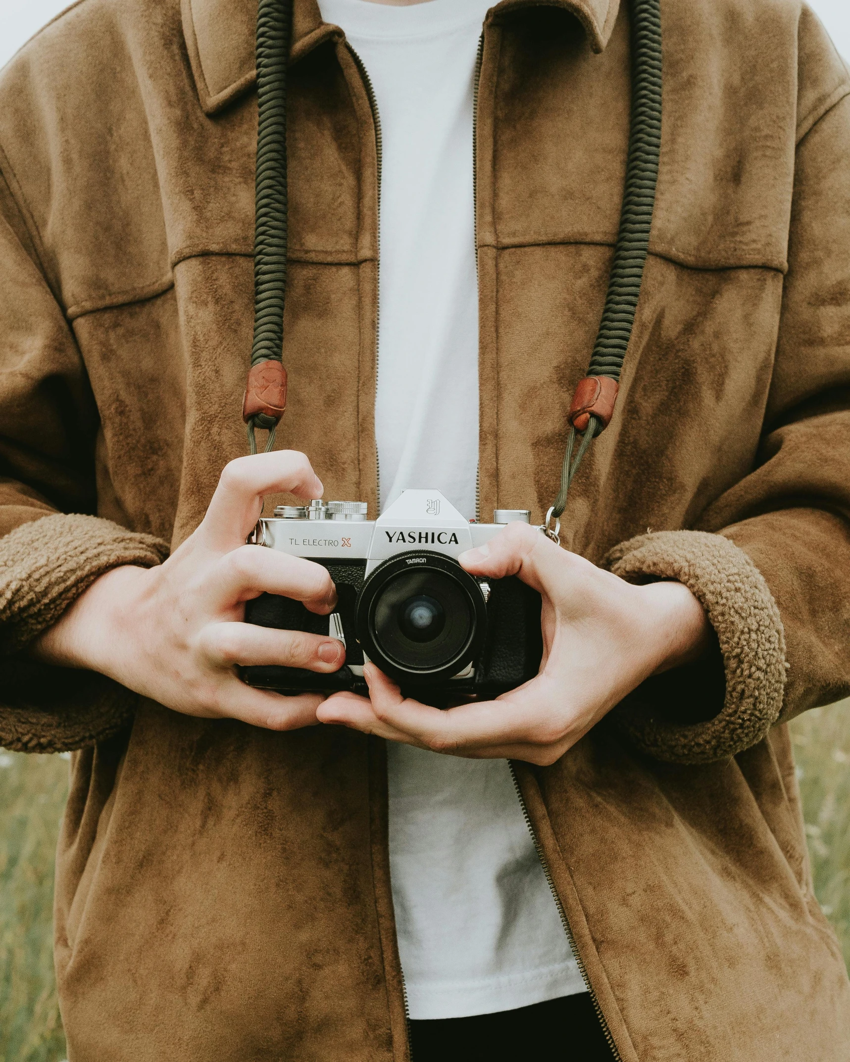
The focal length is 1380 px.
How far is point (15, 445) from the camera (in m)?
0.748
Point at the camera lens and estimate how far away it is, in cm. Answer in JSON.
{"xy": [421, 617], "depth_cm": 63.6}
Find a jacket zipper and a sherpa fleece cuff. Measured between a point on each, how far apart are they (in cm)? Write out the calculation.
Jacket zipper: at (375, 122), depth ~ 71.6 cm
Sherpa fleece cuff: at (734, 637), depth ~ 64.5 cm
Gap in the image plane ~ 31.3 cm
Depth gap = 71.6 - 64.5 = 7.1 cm
Total distance = sqrt(gap in the image plane**2 + depth gap**2) = sqrt(31.3**2 + 7.1**2) = 32.1 cm
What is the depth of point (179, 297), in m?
0.707
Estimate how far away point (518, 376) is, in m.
0.707
